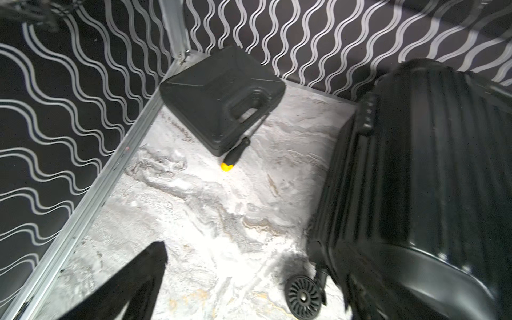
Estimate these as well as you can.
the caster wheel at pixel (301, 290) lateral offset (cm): right by 7.6
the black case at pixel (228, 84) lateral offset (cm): left by 5.5
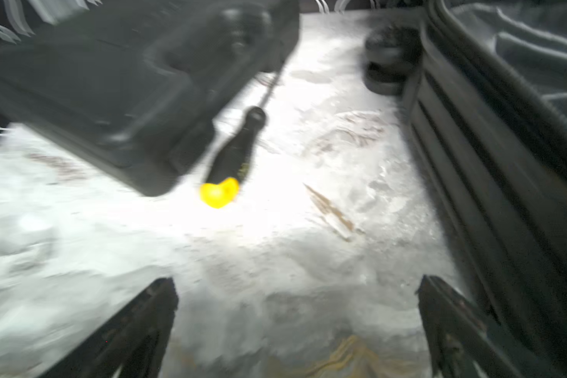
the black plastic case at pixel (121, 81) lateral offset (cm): left by 12.0
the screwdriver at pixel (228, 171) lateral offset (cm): left by 5.0
